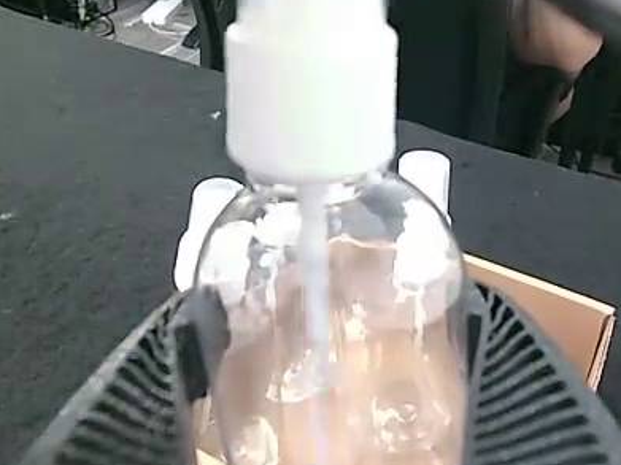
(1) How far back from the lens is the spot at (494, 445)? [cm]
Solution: The depth is 9.0 centimetres.
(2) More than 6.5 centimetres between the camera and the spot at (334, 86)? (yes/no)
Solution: yes
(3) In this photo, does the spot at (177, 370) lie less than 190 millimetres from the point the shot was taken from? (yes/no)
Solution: yes
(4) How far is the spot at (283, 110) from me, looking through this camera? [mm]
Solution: The spot at (283, 110) sits about 99 millimetres away.
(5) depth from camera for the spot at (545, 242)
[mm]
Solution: About 408 millimetres.
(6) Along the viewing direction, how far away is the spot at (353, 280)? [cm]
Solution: Roughly 11.0 centimetres.
